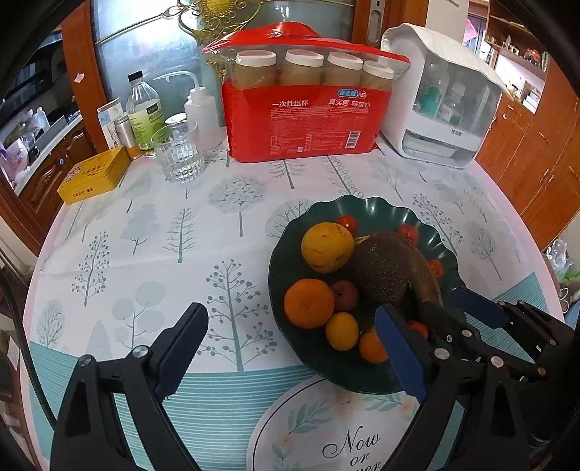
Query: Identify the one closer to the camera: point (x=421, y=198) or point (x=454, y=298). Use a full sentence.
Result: Of the two, point (x=421, y=198) and point (x=454, y=298), the one nearest the camera is point (x=454, y=298).
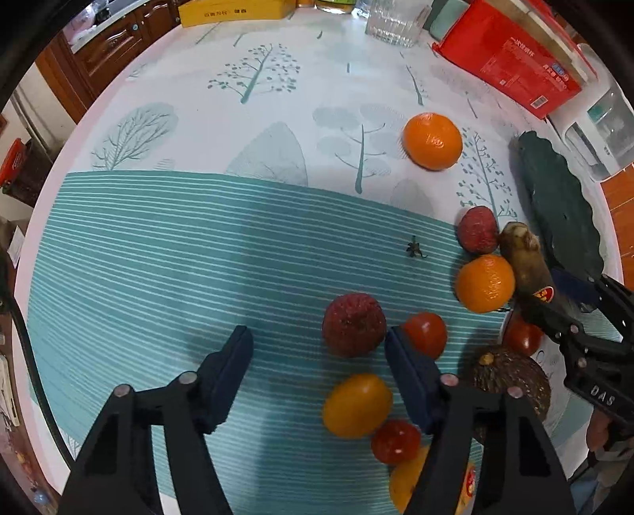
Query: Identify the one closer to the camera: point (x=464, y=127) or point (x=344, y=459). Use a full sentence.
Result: Of the two, point (x=464, y=127) and point (x=344, y=459), the one nearest the camera is point (x=344, y=459).
